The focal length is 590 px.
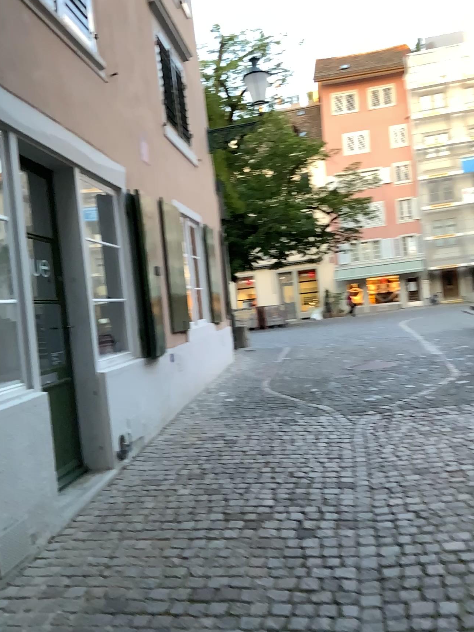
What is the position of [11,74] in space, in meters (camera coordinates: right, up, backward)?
(-1.29, 1.38, -3.35)

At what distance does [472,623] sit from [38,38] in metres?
4.02

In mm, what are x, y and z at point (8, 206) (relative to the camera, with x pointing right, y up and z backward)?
(-1276, 615, -3299)

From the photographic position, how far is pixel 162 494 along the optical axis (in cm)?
383

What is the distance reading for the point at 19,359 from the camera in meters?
3.30

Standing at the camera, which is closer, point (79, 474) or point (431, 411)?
point (79, 474)

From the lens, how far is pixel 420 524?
3.03 meters

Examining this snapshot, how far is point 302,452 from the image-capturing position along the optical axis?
4.45m

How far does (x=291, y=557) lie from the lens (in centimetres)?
285

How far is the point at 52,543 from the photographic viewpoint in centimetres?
318

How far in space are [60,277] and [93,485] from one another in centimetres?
147

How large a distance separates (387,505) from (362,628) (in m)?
1.18

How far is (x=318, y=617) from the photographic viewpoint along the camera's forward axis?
2.30 metres

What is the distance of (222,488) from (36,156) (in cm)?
246

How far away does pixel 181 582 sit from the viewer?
2674 mm

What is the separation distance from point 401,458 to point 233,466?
1.18 m

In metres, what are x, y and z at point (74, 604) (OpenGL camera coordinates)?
(-0.71, -1.25, -2.59)

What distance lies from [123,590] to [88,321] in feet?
6.94

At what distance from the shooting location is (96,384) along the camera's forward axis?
429 centimetres
